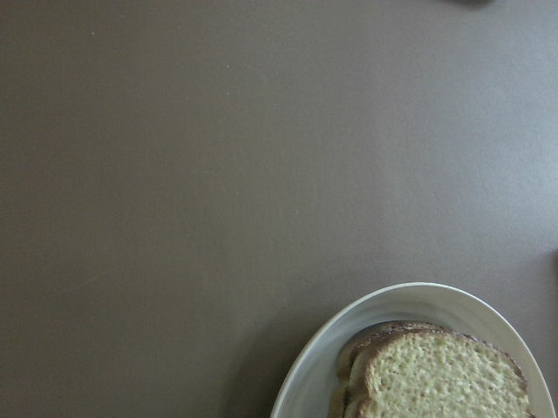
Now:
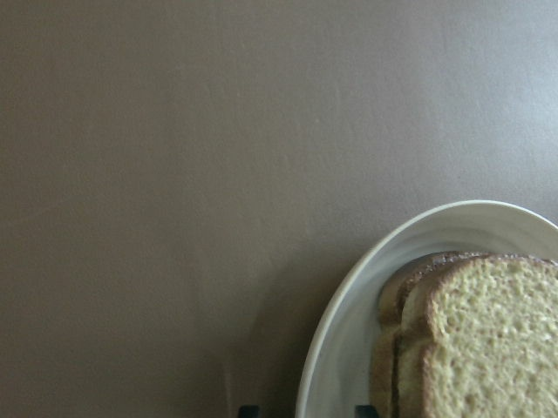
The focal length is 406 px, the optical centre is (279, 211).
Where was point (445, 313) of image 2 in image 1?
[379, 375]
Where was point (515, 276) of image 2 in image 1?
[439, 348]
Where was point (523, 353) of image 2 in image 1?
[440, 410]
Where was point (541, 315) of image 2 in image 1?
[459, 380]
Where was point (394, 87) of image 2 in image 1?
[362, 184]
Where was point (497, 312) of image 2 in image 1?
[422, 376]
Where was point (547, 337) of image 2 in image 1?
[462, 398]
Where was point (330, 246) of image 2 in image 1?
[301, 313]
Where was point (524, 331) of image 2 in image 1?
[442, 392]
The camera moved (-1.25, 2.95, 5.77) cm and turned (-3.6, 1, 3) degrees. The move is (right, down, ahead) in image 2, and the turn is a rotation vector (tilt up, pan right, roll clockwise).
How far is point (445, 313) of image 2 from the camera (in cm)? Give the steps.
In image 1: (379, 375)
Lens distortion: small
Corrected for the turn = (379, 375) rotated by (3.6, -1, -3) degrees = (377, 340)
Disparity in x = 377 - 445 = -68 px
Pixels from centre = 377 - 279 = 98 px
Depth = (focal length · move right - pixels from centre · move ahead) / disparity = (406 · (-1.25) - 98 · 5.77) / (-68) = (-507.5 - 565.46) / (-68) = -1072.96 / (-68) = 15.8 cm
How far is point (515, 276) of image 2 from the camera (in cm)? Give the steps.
In image 1: (439, 348)
Lens distortion: small
Corrected for the turn = (439, 348) rotated by (3.6, -1, -3) degrees = (434, 311)
Disparity in x = 434 - 515 = -81 px
Pixels from centre = 434 - 279 = 155 px
Depth = (focal length · move right - pixels from centre · move ahead) / disparity = (406 · (-1.25) - 155 · 5.77) / (-81) = (-507.5 - 894.35) / (-81) = -1401.85 / (-81) = 17.3 cm
